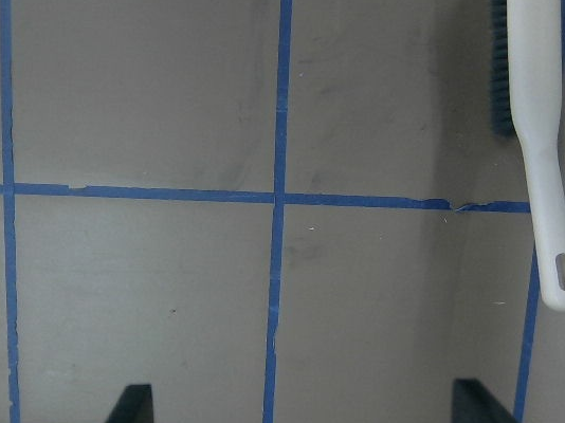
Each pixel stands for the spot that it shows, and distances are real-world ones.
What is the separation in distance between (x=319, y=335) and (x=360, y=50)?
0.857 feet

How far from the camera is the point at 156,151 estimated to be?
1.425 feet

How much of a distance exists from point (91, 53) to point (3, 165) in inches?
5.09

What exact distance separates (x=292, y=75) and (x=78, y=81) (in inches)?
7.39

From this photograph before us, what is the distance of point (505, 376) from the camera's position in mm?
470

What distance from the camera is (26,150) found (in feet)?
1.42

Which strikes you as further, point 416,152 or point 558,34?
point 416,152

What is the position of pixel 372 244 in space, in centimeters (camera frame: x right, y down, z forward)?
(8.3, 3.0, 45.0)

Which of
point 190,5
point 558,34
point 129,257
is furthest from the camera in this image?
point 129,257

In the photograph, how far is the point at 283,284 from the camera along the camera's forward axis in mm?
454

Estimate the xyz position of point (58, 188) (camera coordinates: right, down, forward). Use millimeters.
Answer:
(-203, -21, 437)

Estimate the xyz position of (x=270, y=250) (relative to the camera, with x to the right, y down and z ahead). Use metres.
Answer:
(-0.011, 0.035, 0.449)

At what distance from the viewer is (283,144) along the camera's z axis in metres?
0.43

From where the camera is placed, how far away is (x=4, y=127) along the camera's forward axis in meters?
0.43

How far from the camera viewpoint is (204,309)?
456 mm

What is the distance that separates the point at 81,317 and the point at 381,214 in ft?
0.97

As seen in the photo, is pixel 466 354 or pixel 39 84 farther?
pixel 466 354

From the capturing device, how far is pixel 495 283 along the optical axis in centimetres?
45.7

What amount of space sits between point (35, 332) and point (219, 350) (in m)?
0.18

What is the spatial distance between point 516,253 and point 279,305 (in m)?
0.22

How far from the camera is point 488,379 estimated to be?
0.47 meters

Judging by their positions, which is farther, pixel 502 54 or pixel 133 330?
pixel 133 330

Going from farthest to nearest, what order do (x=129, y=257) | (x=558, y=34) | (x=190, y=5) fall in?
(x=129, y=257)
(x=190, y=5)
(x=558, y=34)
